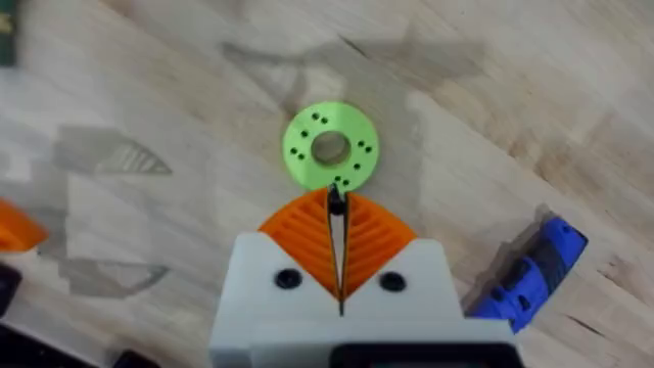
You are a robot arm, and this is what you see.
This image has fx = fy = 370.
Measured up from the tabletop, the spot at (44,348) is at 0.0 centimeters.
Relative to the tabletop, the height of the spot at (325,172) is 1.8 centimeters.
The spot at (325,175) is 1.8 centimeters above the tabletop.
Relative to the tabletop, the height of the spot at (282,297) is 26.3 centimeters.
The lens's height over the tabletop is 35.5 centimeters.
